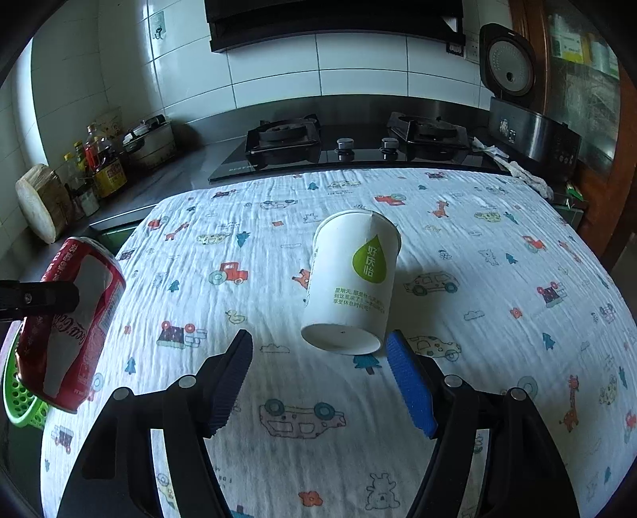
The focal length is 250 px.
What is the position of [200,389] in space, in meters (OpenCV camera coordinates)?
(-0.040, 0.040, 0.070)

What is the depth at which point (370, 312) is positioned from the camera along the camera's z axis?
0.442 ft

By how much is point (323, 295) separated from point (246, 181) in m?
0.386

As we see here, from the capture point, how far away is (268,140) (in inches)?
23.12

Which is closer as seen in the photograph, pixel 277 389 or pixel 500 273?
pixel 277 389

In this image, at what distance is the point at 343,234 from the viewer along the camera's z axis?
16.1 centimetres

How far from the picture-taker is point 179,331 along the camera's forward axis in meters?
0.193

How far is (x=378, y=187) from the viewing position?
1.141 feet

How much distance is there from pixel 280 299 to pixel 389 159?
0.426m

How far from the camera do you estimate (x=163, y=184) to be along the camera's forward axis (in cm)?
55.4

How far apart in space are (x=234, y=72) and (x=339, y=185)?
0.740 metres

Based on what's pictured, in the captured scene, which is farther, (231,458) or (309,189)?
(309,189)

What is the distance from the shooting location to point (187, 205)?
379 millimetres

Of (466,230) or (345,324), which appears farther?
(466,230)

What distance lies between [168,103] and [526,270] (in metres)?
1.188

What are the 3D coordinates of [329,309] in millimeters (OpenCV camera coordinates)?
(6, 21, 135)

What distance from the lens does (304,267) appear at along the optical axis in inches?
9.31
